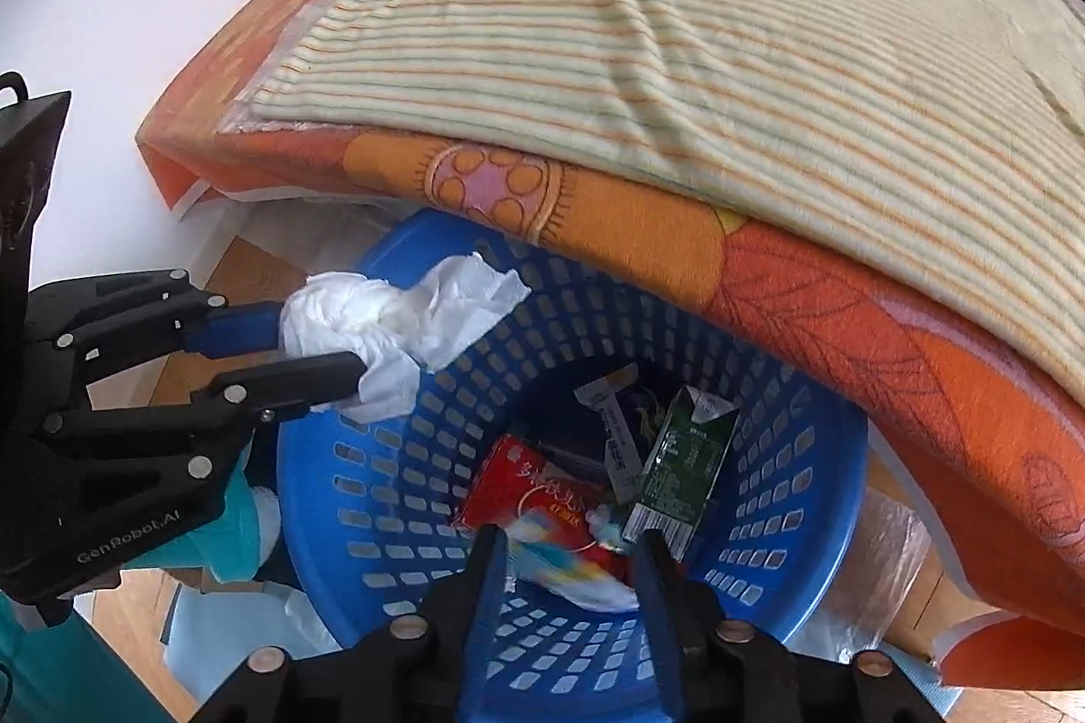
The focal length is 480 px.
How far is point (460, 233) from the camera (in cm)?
23.7
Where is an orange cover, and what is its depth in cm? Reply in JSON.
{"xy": [908, 370], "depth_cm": 10.1}
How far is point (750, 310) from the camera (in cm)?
11.5
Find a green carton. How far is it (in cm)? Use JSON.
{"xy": [682, 471], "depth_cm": 29.1}
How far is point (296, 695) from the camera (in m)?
0.06
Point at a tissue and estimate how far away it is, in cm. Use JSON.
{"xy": [402, 323], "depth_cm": 14.8}
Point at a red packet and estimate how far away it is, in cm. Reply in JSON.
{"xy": [521, 486], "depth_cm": 33.8}
